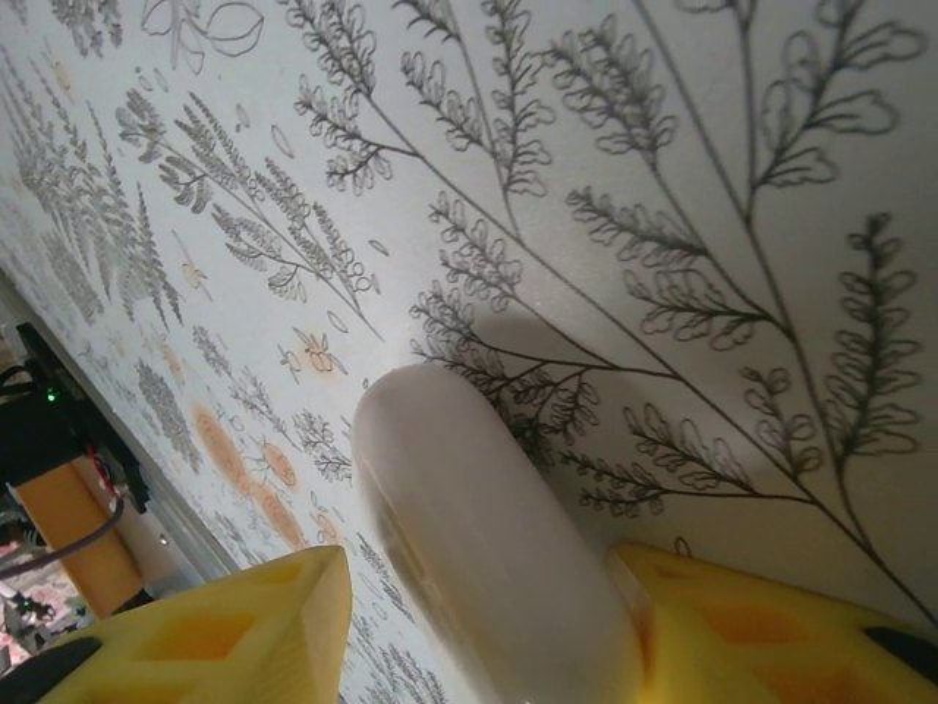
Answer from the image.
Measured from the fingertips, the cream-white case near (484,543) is 2.4 centimetres away.
